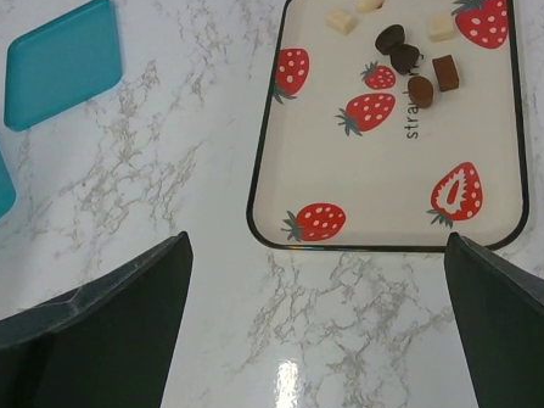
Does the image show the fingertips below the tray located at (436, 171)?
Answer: yes
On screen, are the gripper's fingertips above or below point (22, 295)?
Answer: above
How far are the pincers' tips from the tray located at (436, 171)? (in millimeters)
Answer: about 331 mm
